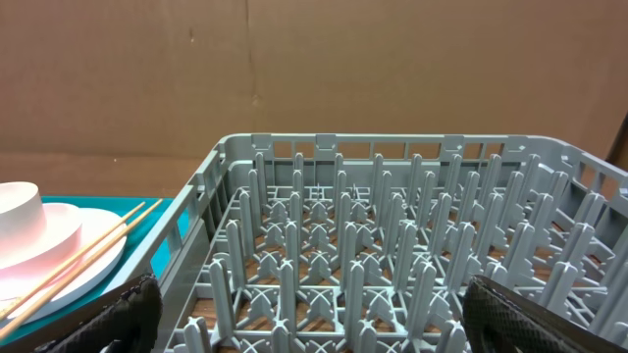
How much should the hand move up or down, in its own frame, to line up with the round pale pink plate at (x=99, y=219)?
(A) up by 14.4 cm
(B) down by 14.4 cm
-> B
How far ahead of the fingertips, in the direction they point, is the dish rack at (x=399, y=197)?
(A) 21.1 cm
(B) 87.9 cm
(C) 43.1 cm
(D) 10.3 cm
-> A
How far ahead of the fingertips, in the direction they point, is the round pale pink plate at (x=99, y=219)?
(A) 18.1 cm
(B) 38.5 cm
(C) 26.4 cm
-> C
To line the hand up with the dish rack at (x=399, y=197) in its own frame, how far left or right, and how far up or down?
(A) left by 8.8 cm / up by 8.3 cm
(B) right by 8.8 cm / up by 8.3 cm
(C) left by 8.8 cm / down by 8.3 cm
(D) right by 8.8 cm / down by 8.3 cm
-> D
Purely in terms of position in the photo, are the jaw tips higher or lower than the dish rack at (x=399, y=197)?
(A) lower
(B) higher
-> A
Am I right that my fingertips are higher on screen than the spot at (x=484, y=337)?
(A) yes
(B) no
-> A
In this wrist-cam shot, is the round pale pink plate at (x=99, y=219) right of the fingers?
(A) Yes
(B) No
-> B
